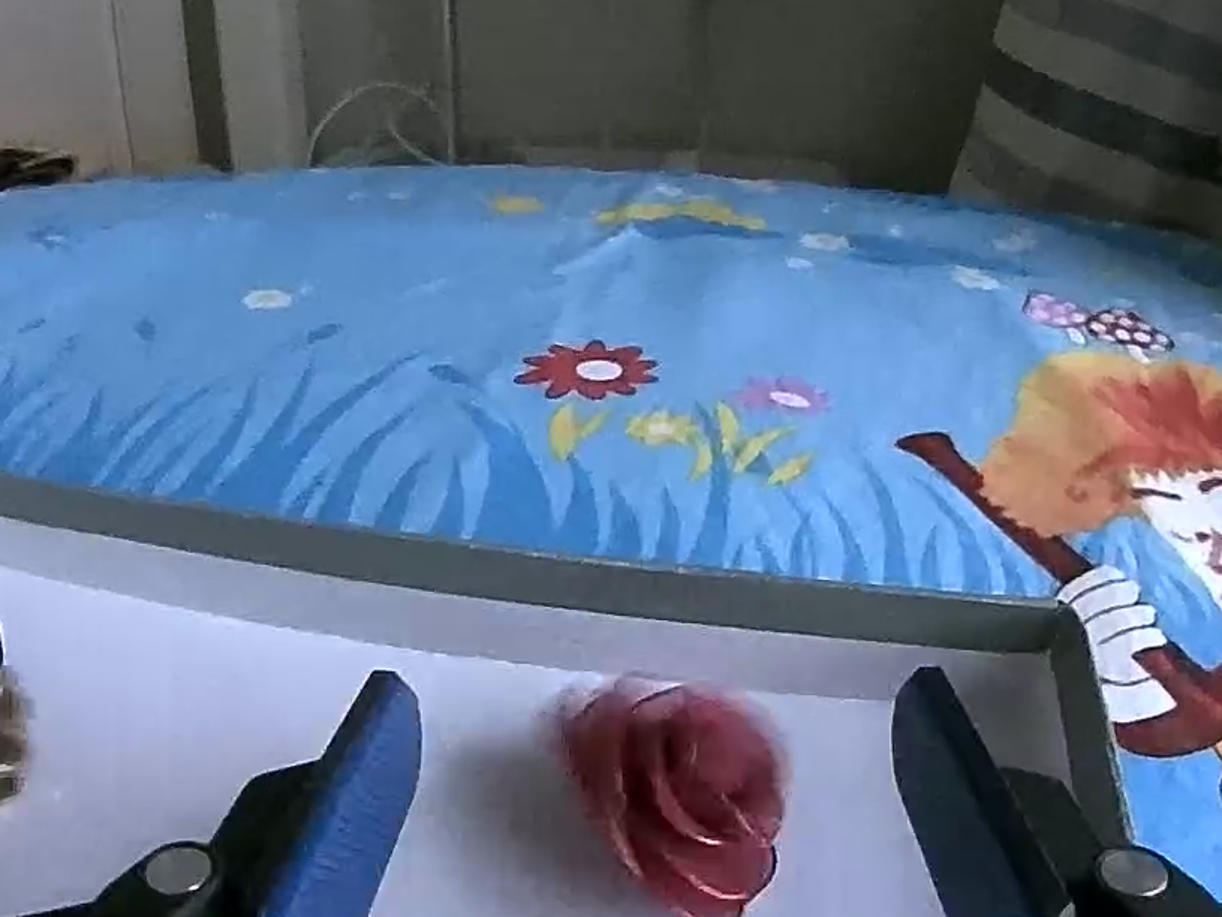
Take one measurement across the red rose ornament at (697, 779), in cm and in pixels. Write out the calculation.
Real span ≈ 3.3 cm
Edges: (607, 842), (769, 731)
Apparent span = √((769 - 607)² + (842 - 731)²) = 196 px
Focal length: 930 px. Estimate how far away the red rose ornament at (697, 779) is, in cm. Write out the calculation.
Distance = focal length · real span / apparent span = 930 · 3.3 / 196 = 15.7 cm
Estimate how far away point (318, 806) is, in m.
0.084
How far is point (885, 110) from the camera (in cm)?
82.9
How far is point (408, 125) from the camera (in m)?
0.783
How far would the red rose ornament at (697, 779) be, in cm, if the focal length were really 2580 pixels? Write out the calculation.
Distance = focal length · real span / apparent span = 2580 · 3.3 / 196 = 43.4 cm
